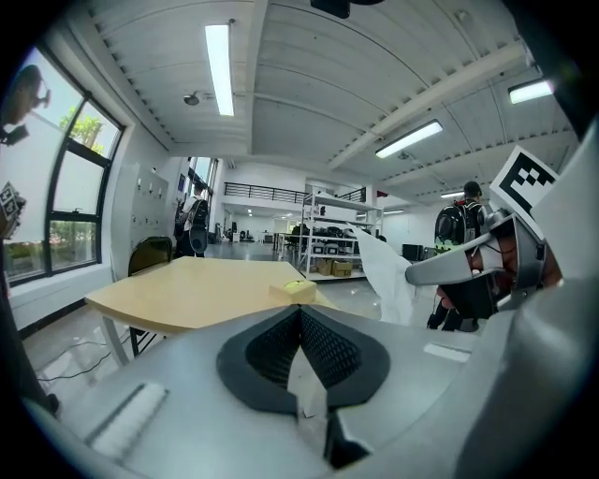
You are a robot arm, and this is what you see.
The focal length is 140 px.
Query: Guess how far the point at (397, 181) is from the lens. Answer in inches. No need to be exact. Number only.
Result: 129
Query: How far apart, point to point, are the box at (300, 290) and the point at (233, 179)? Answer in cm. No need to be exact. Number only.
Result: 526
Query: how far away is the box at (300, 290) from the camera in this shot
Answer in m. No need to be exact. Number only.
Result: 0.48
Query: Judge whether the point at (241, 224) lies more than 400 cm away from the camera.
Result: Yes.
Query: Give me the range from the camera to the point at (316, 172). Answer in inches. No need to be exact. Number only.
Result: 126
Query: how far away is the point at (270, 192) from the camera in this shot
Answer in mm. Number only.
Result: 4921
